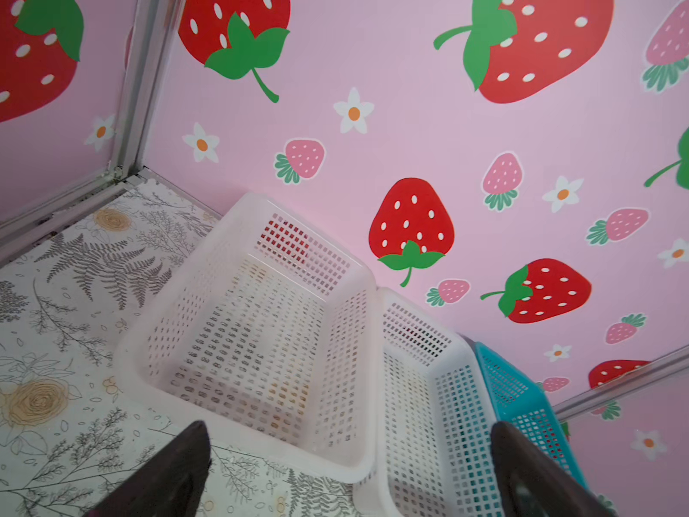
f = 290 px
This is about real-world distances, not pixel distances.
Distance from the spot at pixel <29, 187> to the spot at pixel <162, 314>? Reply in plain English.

A string stretched from the spot at pixel <162, 314> to the spot at pixel <29, 187> would measure 31.5 cm.

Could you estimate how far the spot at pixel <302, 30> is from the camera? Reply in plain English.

The spot at pixel <302, 30> appears at a camera distance of 37.9 cm.

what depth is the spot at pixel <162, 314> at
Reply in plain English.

The distance from the camera to the spot at pixel <162, 314> is 26.8 cm.

